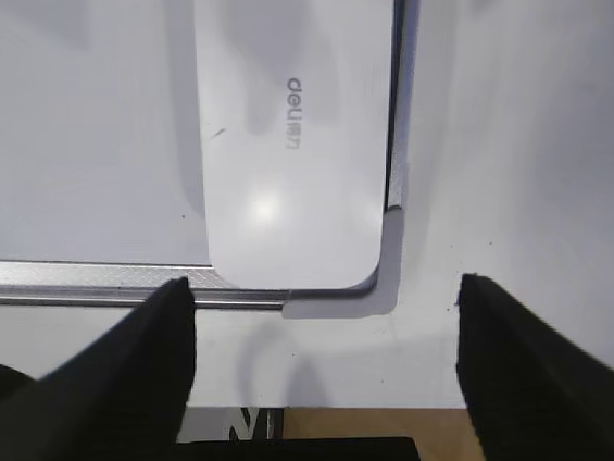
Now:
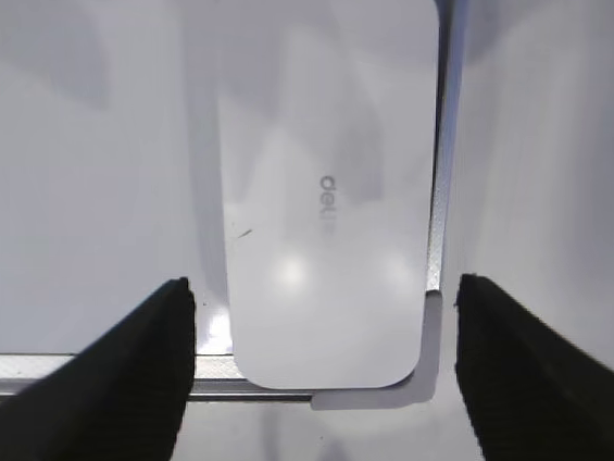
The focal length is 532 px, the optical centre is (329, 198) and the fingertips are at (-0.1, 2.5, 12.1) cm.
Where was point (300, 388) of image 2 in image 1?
[271, 289]
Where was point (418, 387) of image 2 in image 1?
[381, 298]
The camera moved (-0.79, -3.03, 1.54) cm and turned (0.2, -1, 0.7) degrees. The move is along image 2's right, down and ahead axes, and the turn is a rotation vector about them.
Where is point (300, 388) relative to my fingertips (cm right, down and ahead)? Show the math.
In image 1: (271, 289)
Lens distortion: small
Without the rotation = (271, 289) rotated by (-0.2, 1, -0.7) degrees = (281, 291)
Disparity in y = 291 - 388 = -97 px
Pixels from centre = 291 - 198 = 93 px
Depth = (focal length · move down - pixels from centre · move ahead) / disparity = (532 · (-3.03) - 93 · 1.54) / (-97) = (-1611.96 - 143.22) / (-97) = -1755.18 / (-97) = 18.1 cm
Right of the camera = (x - centre x) · depth / focal length = (300 - 329) · 18.1 / 532 = -1.0 cm
Down from the camera = (y - centre y) · depth / focal length = (388 - 198) · 18.1 / 532 = 6.5 cm
Offset = (right, down, depth) - fingertips = (-1.0, 6.5, 18.1) - (-0.1, 2.5, 12.1) = (-0.9, 4.0, 6.0) cm
Between the fingers? no
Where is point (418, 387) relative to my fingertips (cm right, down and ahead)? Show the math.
In image 1: (381, 298)
Lens distortion: small
Without the rotation = (381, 298) rotated by (-0.2, 1, -0.7) degrees = (392, 299)
Disparity in y = 299 - 387 = -88 px
Pixels from centre = 299 - 198 = 101 px
Depth = (focal length · move down - pixels from centre · move ahead) / disparity = (532 · (-3.03) - 101 · 1.54) / (-88) = (-1611.96 - 155.54) / (-88) = -1767.5 / (-88) = 20.1 cm
Right of the camera = (x - centre x) · depth / focal length = (418 - 329) · 20.1 / 532 = 3.4 cm
Down from the camera = (y - centre y) · depth / focal length = (387 - 198) · 20.1 / 532 = 7.1 cm
Offset = (right, down, depth) - fingertips = (3.4, 7.1, 20.1) - (-0.1, 2.5, 12.1) = (3.5, 4.6, 8.0) cm
Between the fingers? no
